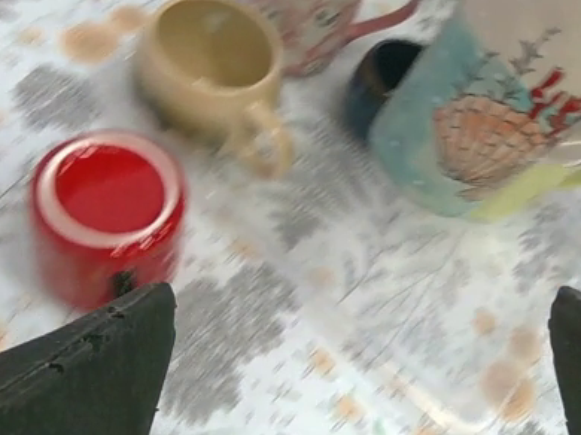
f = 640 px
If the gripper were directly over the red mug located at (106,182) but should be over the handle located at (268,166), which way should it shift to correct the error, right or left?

Right

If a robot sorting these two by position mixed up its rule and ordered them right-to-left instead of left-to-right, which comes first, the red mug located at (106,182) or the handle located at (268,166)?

The handle

